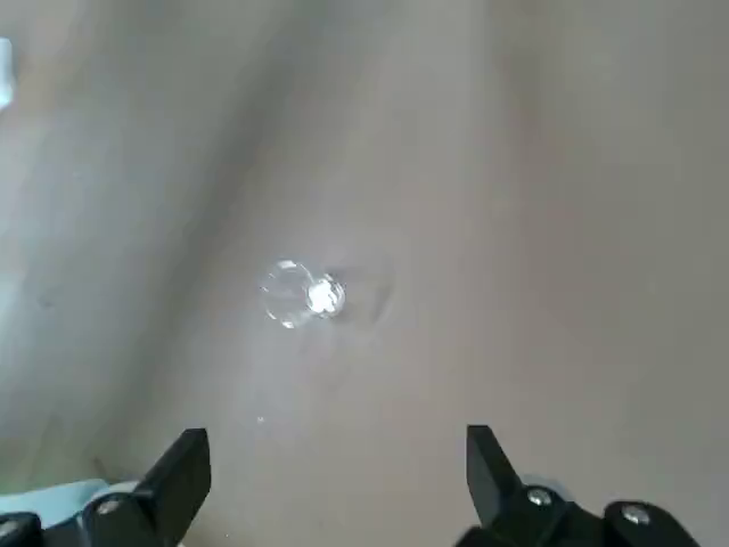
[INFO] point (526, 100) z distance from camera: 0.344m
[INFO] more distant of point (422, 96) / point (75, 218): point (75, 218)
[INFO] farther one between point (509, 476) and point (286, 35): point (286, 35)
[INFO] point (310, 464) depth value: 0.387m
